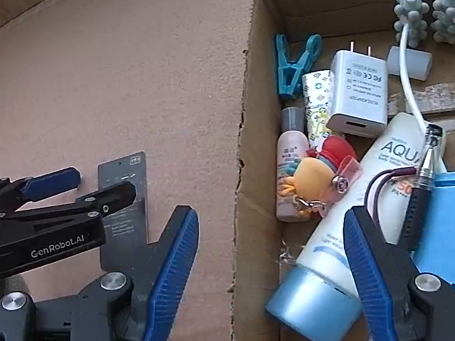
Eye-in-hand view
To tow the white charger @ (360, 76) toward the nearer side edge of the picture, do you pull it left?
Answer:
no
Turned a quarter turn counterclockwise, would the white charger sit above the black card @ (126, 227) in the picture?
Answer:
yes
